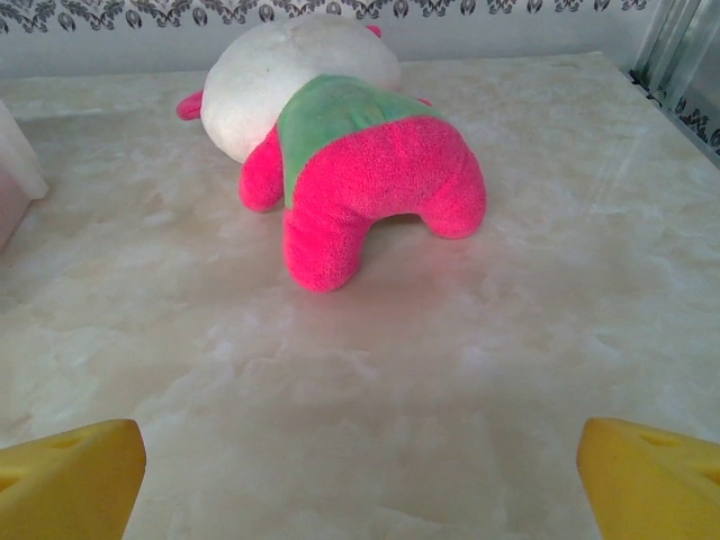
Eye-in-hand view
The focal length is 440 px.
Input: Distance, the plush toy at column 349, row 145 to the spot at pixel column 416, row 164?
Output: The distance is about 3.1 centimeters.
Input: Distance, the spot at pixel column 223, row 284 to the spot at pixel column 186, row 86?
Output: The distance is about 24.8 centimeters.
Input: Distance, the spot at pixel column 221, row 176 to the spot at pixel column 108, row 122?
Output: The distance is about 13.2 centimeters.
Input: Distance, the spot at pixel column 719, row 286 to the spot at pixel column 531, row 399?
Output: The distance is about 12.5 centimeters.
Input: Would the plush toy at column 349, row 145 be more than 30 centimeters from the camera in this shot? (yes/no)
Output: No
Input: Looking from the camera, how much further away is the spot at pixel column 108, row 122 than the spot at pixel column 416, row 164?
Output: By about 15.7 centimeters.
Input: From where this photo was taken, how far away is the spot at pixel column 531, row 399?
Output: It's roughly 18.2 centimeters from the lens.
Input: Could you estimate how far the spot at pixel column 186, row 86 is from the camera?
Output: Its depth is about 38.8 centimeters.
